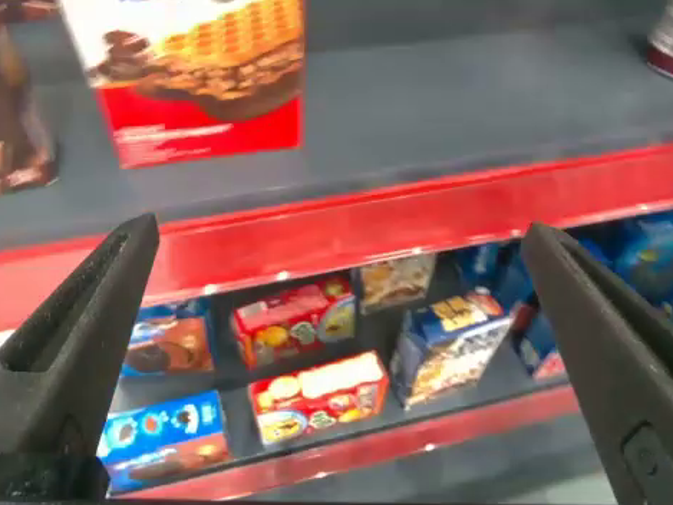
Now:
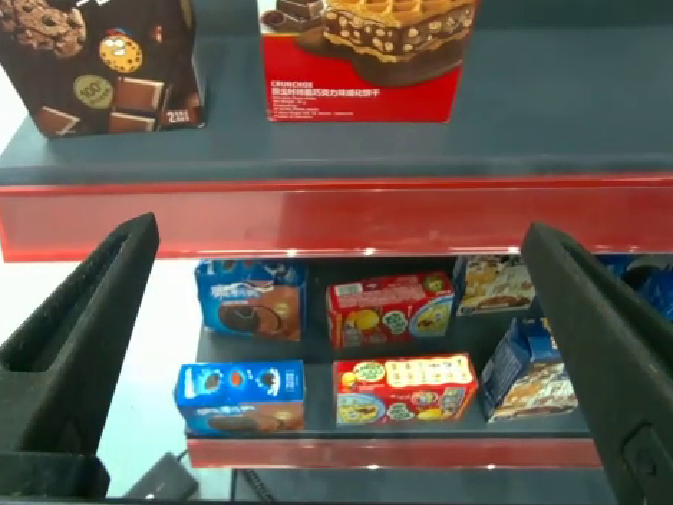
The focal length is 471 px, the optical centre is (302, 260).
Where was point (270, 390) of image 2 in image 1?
[188, 428]
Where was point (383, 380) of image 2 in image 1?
[299, 393]
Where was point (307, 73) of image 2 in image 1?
[155, 118]
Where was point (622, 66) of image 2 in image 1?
[448, 75]
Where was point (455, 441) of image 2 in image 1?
[378, 435]
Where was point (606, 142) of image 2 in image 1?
[441, 148]
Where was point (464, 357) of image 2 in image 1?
[371, 355]
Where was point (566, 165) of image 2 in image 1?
[410, 174]
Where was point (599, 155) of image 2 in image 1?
[436, 161]
